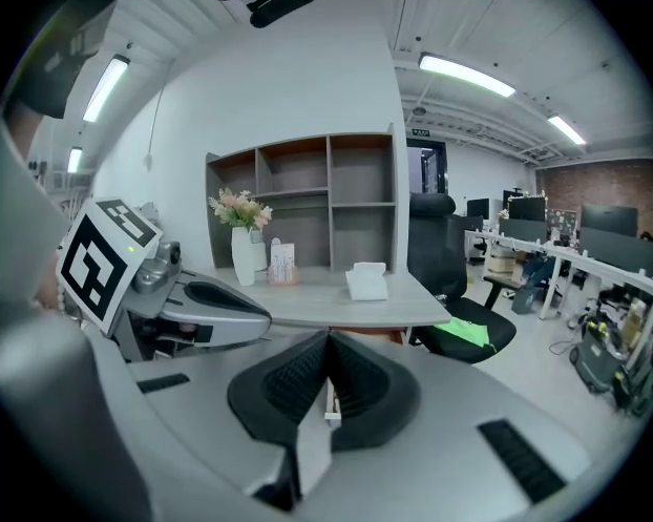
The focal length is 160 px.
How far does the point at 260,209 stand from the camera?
1.697ft

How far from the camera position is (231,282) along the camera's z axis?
1.908 ft

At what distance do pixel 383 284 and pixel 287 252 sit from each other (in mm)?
343

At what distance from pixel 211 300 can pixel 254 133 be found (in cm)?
89.4

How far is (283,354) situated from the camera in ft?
0.228

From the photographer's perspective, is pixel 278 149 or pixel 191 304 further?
pixel 278 149

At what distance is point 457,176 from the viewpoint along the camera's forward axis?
266.0 cm

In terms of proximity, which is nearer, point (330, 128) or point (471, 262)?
point (330, 128)

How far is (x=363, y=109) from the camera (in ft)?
1.812

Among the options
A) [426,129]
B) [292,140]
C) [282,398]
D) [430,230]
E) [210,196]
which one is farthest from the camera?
[426,129]

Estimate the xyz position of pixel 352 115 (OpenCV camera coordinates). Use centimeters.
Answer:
(11.8, -67.8, 56.7)

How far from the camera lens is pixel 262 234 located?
784 millimetres

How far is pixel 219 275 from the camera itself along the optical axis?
0.650 m

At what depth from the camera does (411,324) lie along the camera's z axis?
1.034 ft

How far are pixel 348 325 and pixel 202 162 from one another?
3.808 feet

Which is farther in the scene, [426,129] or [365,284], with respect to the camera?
[426,129]

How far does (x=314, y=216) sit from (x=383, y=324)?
559 millimetres

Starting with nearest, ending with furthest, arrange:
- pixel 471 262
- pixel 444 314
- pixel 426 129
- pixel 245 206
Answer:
pixel 444 314, pixel 245 206, pixel 426 129, pixel 471 262

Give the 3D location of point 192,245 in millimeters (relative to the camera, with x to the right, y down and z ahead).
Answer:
(-895, -98, 873)

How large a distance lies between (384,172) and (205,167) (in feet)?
2.874

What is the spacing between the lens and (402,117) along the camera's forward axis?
1.763ft

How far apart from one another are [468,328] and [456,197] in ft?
11.786

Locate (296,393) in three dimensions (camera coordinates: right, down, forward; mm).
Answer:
(-16, 69, 68)
